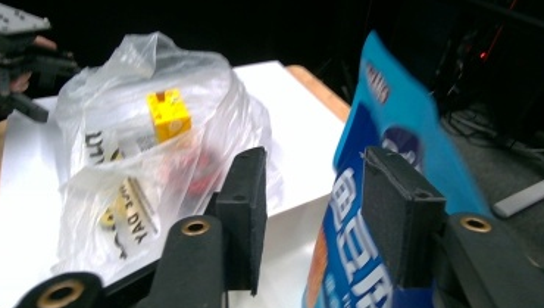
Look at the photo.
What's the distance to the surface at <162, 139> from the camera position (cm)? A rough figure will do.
38 cm
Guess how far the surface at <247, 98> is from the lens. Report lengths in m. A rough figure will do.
0.39 m
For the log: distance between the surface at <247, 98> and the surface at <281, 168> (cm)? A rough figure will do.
13 cm
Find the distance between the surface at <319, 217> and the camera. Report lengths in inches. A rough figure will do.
14 in
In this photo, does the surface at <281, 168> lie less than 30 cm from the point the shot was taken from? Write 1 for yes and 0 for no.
0
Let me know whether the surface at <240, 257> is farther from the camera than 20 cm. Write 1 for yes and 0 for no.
0
